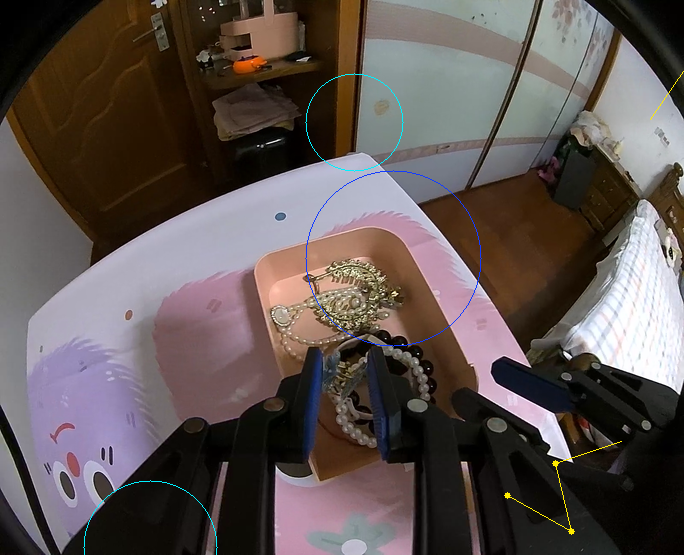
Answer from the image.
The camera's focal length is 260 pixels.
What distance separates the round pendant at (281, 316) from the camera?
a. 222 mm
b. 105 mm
a.
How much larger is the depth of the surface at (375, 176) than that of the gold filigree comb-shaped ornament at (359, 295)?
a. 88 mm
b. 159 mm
a.
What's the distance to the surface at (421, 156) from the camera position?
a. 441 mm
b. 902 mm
b.
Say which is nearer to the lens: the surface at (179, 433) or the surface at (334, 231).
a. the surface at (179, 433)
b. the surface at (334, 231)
a.
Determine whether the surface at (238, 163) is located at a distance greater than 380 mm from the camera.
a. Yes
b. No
a.
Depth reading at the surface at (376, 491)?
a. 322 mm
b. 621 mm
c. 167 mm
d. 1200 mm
c.
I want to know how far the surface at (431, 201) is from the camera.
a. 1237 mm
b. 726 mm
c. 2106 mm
a.
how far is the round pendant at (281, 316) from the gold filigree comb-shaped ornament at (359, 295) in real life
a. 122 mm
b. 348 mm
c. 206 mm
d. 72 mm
d.
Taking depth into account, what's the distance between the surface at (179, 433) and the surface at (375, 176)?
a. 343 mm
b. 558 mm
a.
